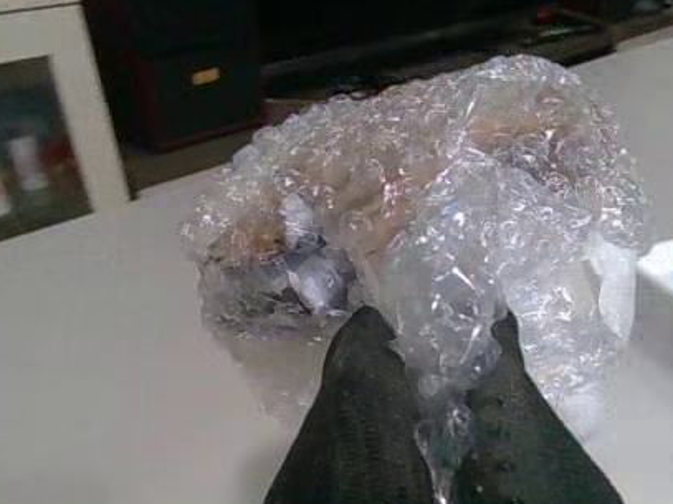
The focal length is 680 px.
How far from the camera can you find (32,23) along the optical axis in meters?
0.956

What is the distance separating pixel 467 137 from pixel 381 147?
0.58 inches

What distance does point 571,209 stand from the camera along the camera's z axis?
11.9 centimetres

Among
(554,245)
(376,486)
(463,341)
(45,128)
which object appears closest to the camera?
(376,486)

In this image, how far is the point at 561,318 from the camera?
0.108 m

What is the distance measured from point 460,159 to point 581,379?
0.134 feet

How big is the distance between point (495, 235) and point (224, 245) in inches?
2.03

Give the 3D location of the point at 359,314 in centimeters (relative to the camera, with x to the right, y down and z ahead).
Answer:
(0.3, 0.8, 8.8)

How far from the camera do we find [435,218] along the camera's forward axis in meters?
0.097

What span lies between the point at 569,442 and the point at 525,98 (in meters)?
0.076

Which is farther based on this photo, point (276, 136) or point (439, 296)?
point (276, 136)

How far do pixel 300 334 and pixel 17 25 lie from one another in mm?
985

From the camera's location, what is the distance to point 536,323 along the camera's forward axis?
4.09 inches

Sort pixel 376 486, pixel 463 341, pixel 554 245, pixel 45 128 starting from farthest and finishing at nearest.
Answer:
pixel 45 128 > pixel 554 245 > pixel 463 341 > pixel 376 486

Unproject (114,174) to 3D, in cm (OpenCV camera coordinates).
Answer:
(-34.2, -11.9, 106.2)

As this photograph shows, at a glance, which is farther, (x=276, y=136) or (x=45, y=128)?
(x=45, y=128)

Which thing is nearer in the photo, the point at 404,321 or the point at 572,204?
the point at 404,321

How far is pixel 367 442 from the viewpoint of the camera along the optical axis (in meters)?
0.064

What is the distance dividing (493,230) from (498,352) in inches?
1.12

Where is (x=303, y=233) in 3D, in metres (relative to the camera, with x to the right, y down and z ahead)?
(-0.006, -0.003, 0.116)

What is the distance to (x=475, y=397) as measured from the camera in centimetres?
7.1

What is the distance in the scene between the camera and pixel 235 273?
4.89 inches

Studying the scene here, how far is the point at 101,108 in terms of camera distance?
1031 millimetres
